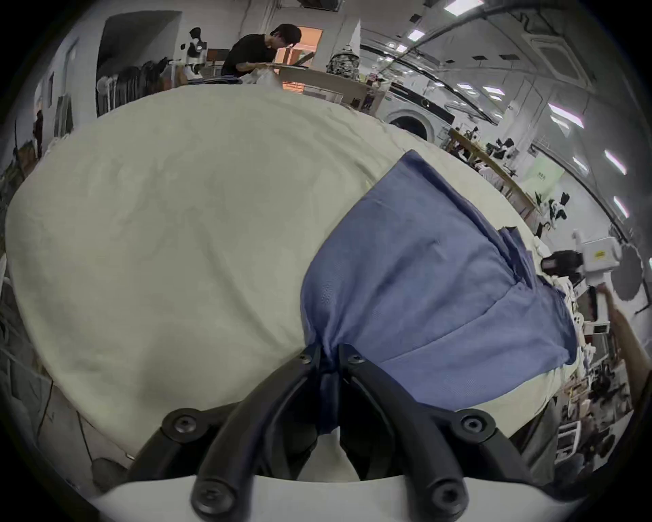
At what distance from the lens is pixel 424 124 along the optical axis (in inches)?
44.60

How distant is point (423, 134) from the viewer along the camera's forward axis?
1.212 meters

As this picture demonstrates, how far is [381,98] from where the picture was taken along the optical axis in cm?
105.7

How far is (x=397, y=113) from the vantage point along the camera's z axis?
111.5 cm

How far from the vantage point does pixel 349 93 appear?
1.163m
